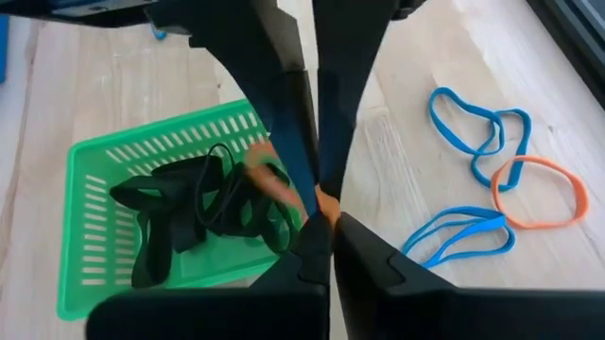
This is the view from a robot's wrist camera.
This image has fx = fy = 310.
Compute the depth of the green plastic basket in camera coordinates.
7.9 in
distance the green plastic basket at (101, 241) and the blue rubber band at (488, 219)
10.1 in
